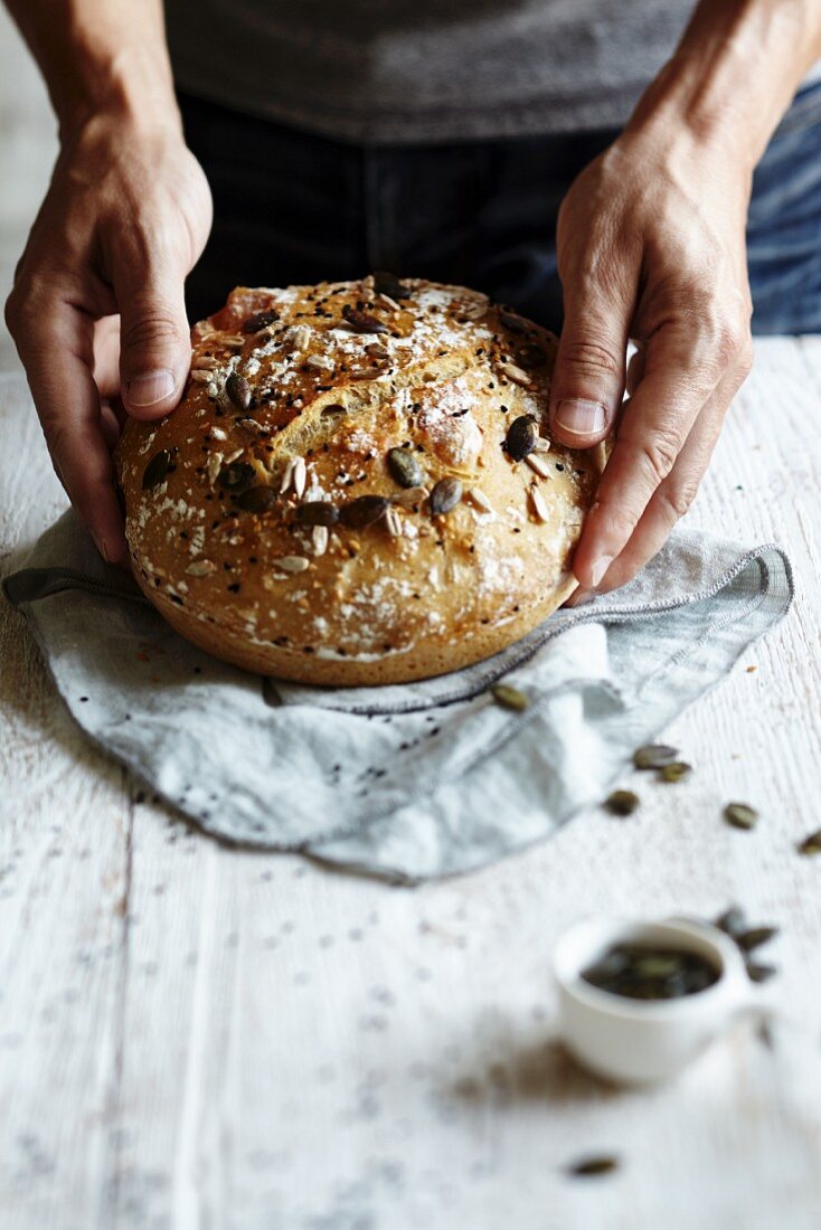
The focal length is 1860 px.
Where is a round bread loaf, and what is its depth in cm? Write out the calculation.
Position in the image: (357, 484)
Edges: (128, 521), (593, 452)
Size in the image = √((593 − 128)² + (521 − 452)²) = 470 px
True size ≈ 19.5 cm
Distance from the camera = focal length × true size / size in the image = 1860 × 19.5 / 470 = 77.2 cm
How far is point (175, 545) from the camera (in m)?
0.773
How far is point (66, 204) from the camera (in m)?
0.859
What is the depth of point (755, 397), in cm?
101.4
